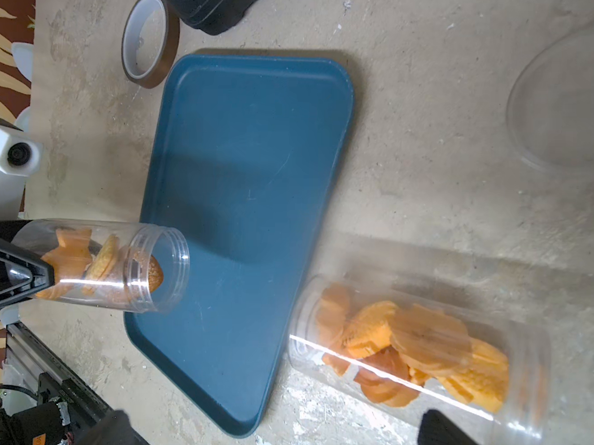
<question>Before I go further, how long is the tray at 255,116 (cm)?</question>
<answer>30.9 centimeters</answer>
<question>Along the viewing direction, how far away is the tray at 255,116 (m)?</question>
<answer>0.270 meters</answer>
